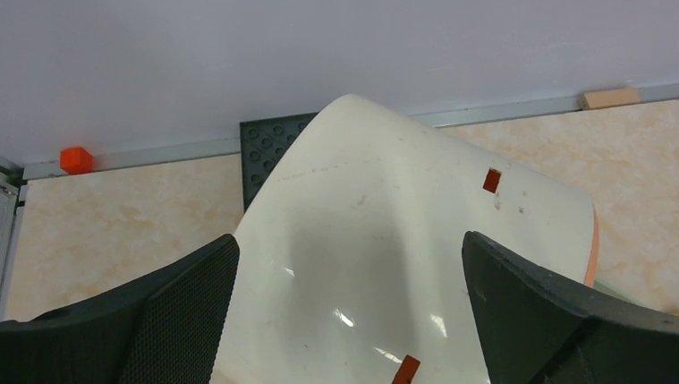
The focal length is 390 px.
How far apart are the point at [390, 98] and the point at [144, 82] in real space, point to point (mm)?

284 mm

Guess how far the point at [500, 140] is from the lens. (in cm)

49.5 cm

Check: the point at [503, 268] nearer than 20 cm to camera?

yes

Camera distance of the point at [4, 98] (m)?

0.404 m

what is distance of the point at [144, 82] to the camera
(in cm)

41.4 cm

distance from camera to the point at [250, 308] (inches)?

7.6 in

